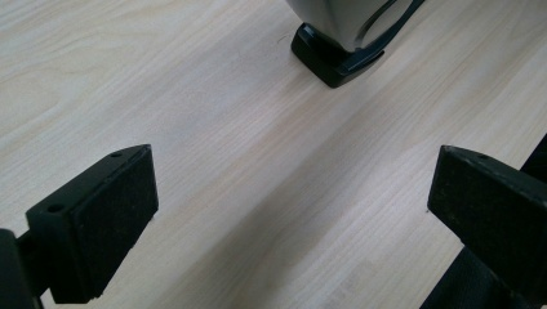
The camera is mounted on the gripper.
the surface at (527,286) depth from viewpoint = 2.5 inches.
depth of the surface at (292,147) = 6.9 inches.
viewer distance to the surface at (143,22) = 7.3 inches.
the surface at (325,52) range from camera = 7.2 inches.
